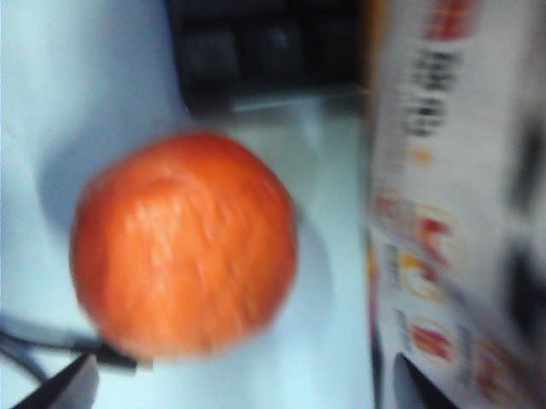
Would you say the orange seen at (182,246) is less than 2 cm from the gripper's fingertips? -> No.
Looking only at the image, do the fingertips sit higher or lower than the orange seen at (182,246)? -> Lower.
